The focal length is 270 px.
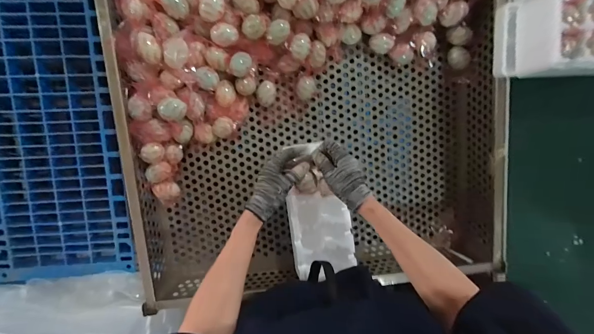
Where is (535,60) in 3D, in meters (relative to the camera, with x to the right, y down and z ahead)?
(0.432, -0.192, 0.493)

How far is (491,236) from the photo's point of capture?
64.2 cm

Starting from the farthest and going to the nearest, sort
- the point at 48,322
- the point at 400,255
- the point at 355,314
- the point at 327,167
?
the point at 48,322, the point at 327,167, the point at 400,255, the point at 355,314

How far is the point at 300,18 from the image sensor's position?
58.2 centimetres

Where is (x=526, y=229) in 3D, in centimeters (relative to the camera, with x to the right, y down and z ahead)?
(68.2, 18.5, 81.1)

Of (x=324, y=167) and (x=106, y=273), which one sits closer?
(x=324, y=167)

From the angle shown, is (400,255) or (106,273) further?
(106,273)

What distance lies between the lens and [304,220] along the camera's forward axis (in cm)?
60.6

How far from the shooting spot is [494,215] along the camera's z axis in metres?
0.630

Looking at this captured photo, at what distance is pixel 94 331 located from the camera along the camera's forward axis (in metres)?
0.667

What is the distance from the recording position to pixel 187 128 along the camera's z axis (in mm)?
606

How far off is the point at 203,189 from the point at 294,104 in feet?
1.034

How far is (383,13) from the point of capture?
1.978ft

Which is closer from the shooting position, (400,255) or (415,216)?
(400,255)

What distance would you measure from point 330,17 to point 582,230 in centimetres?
87.2

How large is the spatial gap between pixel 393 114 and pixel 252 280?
0.562 m

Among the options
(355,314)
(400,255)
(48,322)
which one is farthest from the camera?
(48,322)

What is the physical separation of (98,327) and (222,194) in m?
0.446

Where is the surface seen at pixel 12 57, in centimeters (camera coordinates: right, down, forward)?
(-66.4, -25.5, 63.5)

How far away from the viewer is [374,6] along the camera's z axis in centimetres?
57.0

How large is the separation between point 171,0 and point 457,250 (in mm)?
898

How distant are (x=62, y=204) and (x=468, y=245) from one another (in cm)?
106.3

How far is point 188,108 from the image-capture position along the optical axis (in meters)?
0.587
